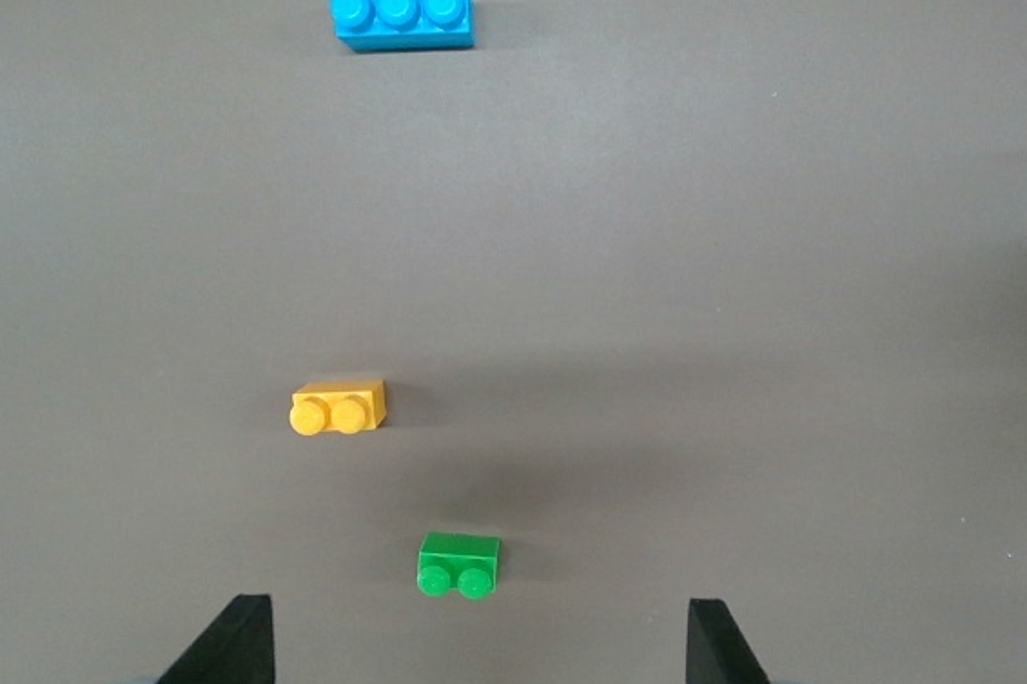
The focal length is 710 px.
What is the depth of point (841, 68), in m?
0.520
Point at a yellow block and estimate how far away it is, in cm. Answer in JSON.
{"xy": [338, 409], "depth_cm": 52.2}
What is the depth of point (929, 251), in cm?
54.4
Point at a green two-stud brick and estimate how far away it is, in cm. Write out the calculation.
Pixel: (459, 565)
Opposite edges: (417, 562), (497, 569)
Apparent span = sqrt((497 - 417)**2 + (569 - 562)**2) = 80 px
Actual span ~ 6.4 cm
Depth = focal length * actual span / apparent span = 710 * 6.4 / 80 = 56.8 cm
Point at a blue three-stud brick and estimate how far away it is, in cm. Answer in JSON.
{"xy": [405, 15], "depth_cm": 47.9}
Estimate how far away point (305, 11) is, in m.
0.520
